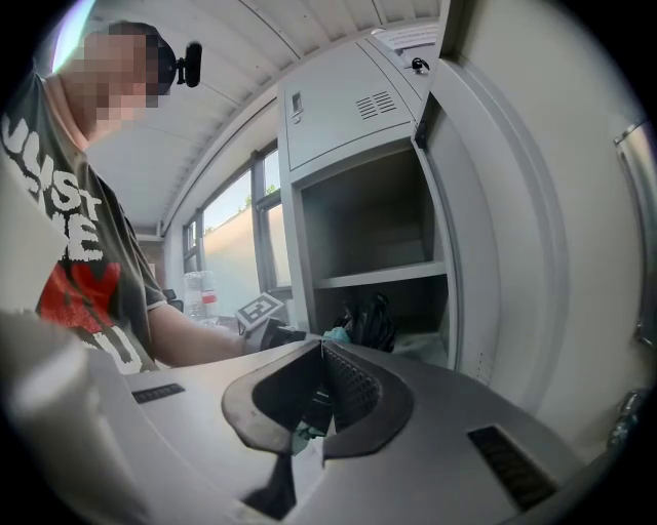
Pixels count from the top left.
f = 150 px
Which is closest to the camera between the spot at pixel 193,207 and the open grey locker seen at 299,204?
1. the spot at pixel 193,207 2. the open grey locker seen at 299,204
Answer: 2
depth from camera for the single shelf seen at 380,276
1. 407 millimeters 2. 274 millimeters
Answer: 2
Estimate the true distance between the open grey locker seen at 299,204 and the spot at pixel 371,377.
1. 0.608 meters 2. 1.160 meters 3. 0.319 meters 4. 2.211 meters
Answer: 3
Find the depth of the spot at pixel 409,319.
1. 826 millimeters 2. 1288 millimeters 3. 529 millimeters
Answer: 3
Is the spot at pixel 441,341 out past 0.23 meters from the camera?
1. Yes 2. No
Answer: 1
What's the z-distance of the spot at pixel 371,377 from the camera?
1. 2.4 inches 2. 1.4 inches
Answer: 1
